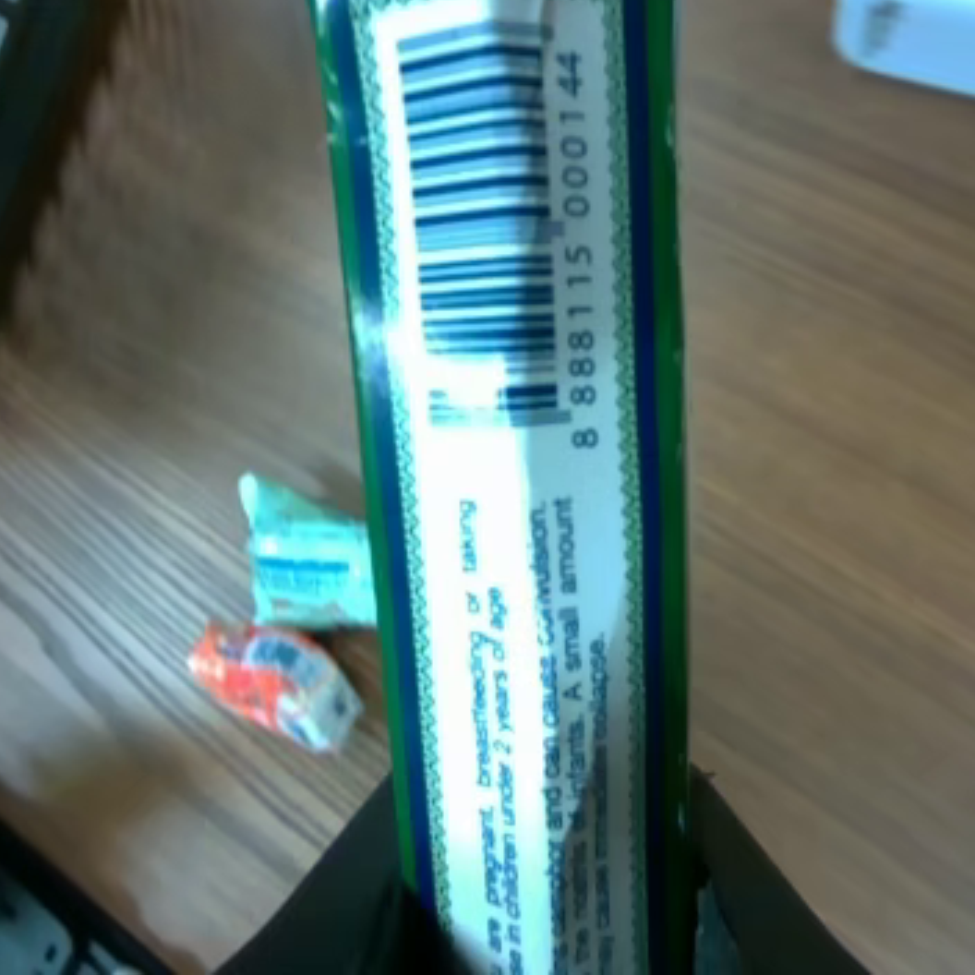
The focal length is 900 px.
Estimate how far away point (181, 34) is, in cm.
46.8
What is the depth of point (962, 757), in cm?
35.9
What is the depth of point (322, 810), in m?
0.443
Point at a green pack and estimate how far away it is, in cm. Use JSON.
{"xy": [499, 106], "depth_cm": 5.2}
